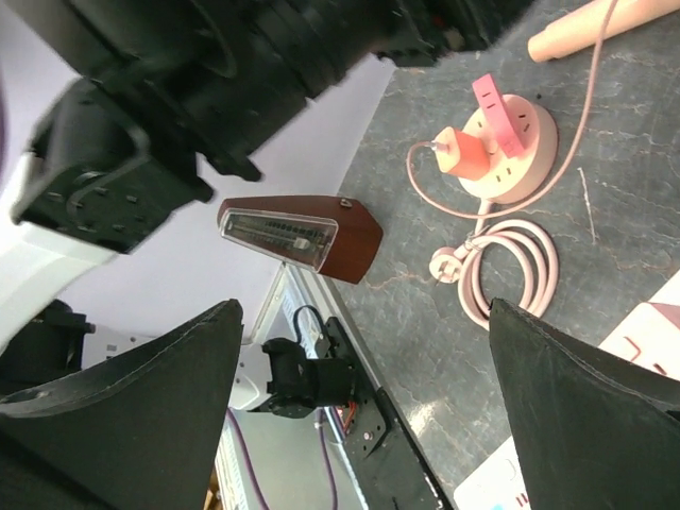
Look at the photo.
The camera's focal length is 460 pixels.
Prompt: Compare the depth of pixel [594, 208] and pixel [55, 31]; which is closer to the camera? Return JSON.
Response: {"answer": "pixel [55, 31]"}

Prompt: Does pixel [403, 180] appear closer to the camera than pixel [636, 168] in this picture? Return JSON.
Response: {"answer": false}

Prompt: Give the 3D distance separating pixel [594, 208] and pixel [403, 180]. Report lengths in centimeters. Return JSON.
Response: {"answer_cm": 26.7}

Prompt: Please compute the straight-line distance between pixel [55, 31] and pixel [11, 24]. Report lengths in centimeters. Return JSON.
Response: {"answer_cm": 46.9}

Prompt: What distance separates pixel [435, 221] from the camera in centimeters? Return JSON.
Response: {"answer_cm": 53.3}

